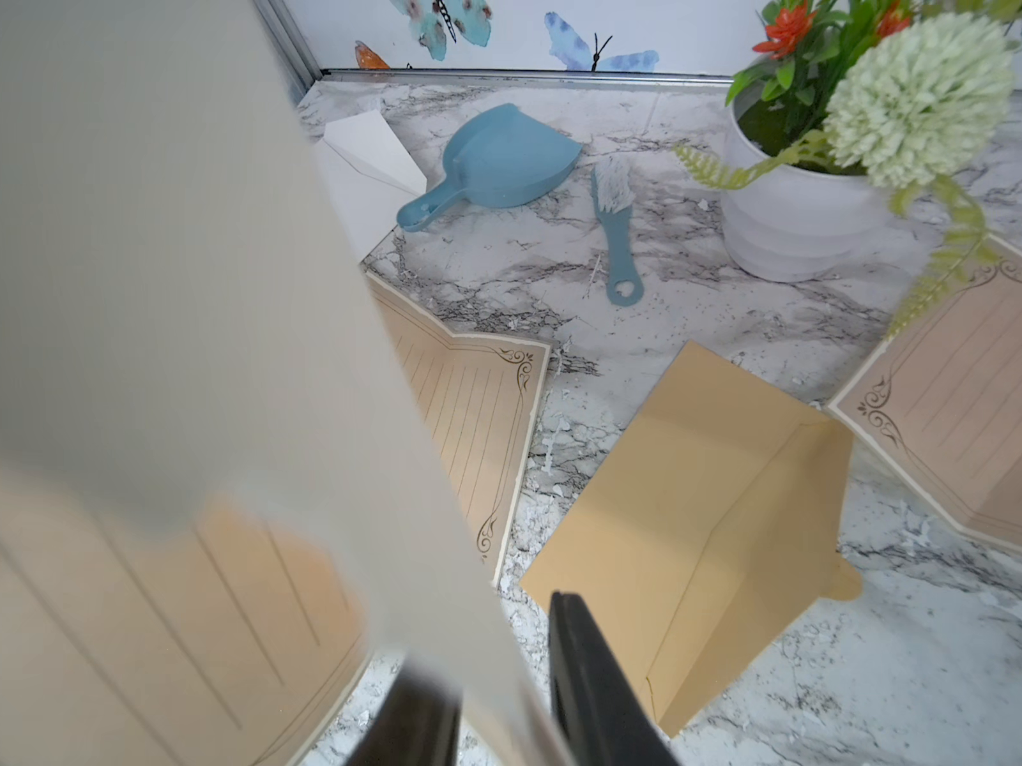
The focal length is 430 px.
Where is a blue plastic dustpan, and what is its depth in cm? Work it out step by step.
Position in the image: (507, 157)
Edges: (400, 210), (556, 132)
Size in the image = √((556 - 400)² + (210 - 132)²) = 174 px
Physical size ≈ 19.3 cm
Depth = focal length × physical size / size in the image = 430 × 19.3 / 174 = 47.7 cm
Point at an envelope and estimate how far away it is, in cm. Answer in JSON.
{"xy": [694, 540], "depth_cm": 28.6}
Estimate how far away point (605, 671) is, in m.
0.072
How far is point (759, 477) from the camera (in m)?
0.294
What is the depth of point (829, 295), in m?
0.335
